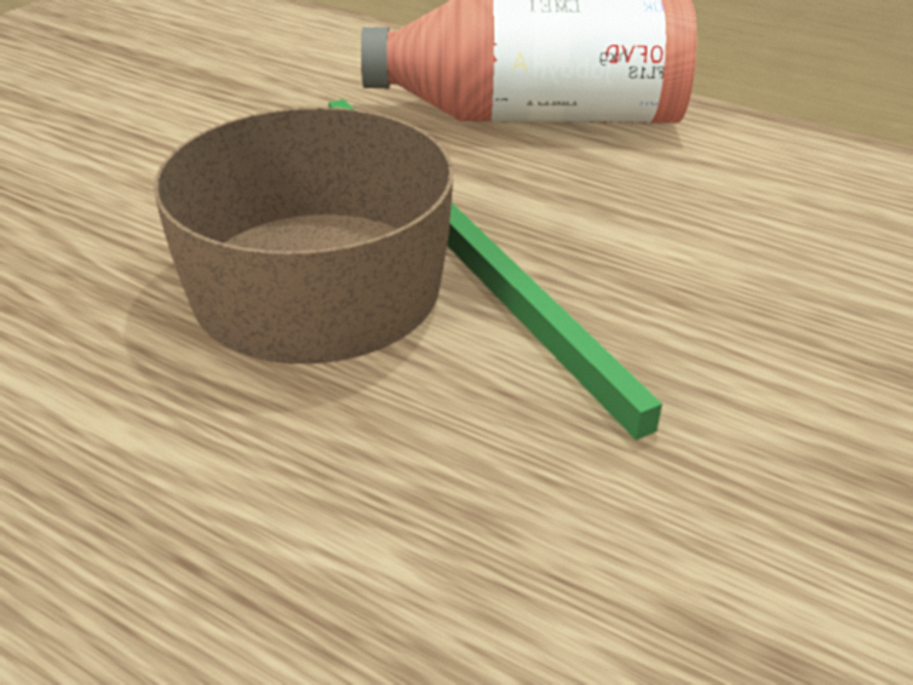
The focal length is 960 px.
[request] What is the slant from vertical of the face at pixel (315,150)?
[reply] around 5°
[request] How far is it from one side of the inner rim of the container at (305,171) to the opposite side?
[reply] around 10.5 centimetres
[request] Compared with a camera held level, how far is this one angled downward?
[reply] around 39°
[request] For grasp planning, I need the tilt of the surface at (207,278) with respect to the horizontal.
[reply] around 85°
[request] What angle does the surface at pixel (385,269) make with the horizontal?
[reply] around 86°
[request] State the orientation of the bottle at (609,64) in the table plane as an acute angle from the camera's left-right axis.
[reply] around 0°
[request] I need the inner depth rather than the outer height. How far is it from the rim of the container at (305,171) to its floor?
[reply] around 4.8 centimetres
